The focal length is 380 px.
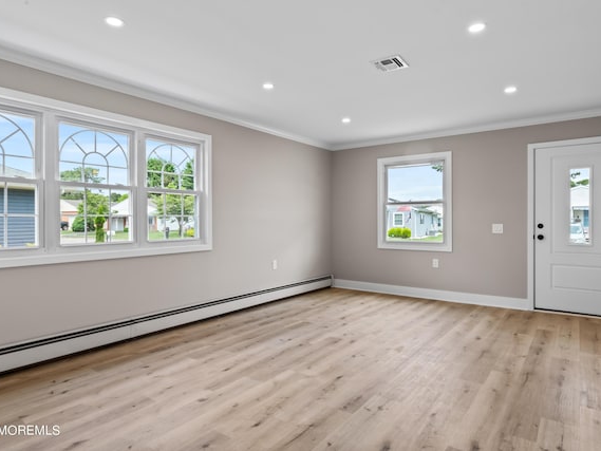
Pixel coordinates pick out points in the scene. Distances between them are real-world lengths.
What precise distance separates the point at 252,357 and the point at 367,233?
3638 mm

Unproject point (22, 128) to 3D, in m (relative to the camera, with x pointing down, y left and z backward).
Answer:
(-0.80, 2.30, -3.07)

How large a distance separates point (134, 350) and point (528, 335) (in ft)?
12.8

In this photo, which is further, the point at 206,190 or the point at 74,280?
the point at 206,190

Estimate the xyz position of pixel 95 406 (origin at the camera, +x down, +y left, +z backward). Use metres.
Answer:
(1.15, 1.31, -2.38)

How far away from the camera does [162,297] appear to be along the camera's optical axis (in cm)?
400

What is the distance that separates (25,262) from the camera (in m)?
2.99

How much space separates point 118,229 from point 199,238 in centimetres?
97

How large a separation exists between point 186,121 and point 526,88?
11.8 ft

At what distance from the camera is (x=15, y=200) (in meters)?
3.03

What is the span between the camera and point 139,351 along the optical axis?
341cm

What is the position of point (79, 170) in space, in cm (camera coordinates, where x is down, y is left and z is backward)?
(-51, 203, -343)

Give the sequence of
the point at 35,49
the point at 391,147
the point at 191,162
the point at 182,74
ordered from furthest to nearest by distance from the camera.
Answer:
the point at 391,147 > the point at 191,162 > the point at 182,74 > the point at 35,49

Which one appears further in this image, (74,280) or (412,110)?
(412,110)

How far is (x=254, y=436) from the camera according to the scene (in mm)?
2062

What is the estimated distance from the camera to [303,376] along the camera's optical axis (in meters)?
2.87

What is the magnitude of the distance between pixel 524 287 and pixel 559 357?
75.5 inches

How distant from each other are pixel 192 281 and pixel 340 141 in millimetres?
3476

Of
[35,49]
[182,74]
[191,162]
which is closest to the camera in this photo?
[35,49]

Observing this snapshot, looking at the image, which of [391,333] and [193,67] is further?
[391,333]

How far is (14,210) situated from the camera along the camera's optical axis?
3023 mm

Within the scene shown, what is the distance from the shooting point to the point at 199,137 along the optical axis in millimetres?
4409

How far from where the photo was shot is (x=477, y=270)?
541cm
